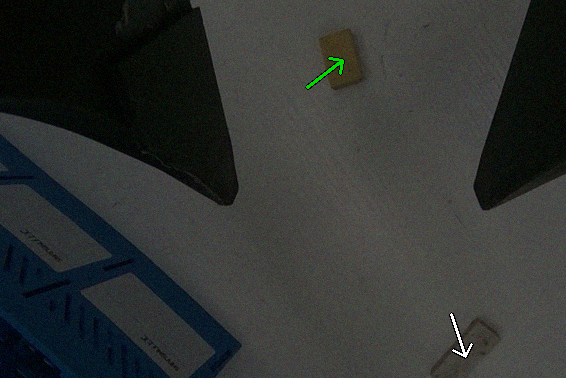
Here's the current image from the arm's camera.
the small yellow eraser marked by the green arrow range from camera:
11 inches.
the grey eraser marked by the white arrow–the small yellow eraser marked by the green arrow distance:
9 inches.
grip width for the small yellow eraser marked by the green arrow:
1 inch.
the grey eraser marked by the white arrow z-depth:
12 inches.
